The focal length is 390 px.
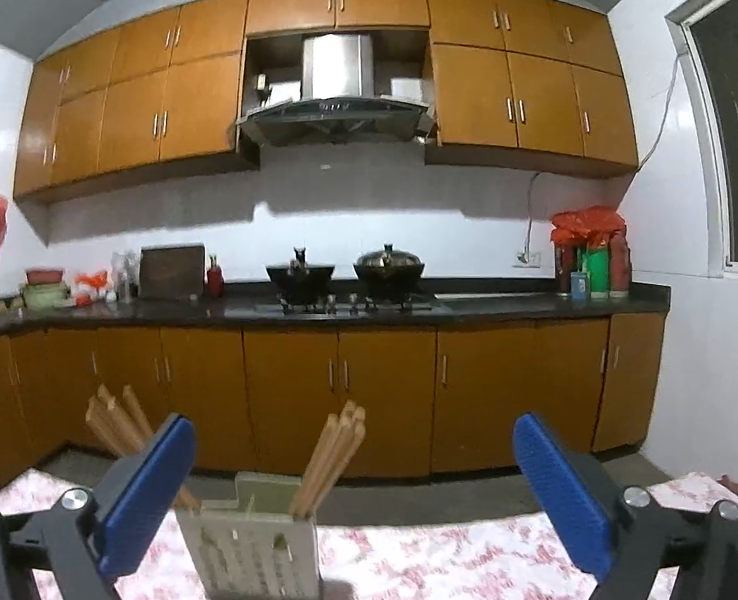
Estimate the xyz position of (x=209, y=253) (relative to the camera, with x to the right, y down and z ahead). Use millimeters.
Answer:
(-880, -262, 2006)

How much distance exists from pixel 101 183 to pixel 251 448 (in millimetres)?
1681

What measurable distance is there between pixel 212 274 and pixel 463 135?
1.439m

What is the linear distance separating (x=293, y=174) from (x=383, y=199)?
49.8cm

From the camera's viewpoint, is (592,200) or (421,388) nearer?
(421,388)

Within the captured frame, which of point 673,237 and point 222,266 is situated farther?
point 222,266

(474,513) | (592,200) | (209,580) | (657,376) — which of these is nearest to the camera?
(209,580)

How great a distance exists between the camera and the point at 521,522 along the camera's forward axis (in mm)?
454

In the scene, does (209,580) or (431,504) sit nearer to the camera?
(209,580)

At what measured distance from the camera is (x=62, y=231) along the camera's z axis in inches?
78.26

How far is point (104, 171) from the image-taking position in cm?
159.3

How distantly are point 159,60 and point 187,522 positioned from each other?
212.9 centimetres

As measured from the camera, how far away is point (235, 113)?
1572 millimetres

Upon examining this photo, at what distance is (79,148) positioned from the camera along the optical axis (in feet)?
5.152

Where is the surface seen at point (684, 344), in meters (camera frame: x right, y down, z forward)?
(1.451, 0.191, 1.331)

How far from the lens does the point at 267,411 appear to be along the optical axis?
150.5cm

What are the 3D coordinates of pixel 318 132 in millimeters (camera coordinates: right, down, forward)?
(-240, -824, 1767)

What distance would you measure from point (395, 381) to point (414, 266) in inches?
19.61

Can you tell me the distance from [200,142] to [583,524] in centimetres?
190.1

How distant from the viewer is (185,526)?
28.4cm

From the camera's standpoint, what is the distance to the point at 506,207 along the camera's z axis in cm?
199.5

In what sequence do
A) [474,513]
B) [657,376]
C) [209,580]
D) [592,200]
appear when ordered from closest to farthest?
1. [209,580]
2. [474,513]
3. [657,376]
4. [592,200]

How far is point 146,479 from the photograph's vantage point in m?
0.076
